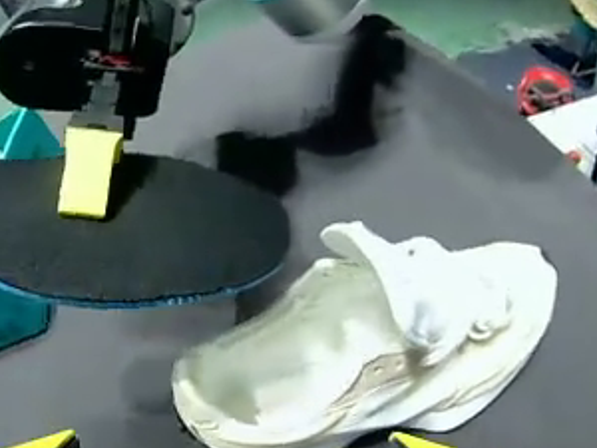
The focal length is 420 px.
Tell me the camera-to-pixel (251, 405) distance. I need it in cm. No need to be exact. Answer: 22 centimetres
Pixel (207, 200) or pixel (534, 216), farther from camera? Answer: pixel (534, 216)
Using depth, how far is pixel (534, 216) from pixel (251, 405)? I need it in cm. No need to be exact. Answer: 32 centimetres
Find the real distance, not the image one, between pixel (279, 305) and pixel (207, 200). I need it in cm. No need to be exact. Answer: 9 centimetres
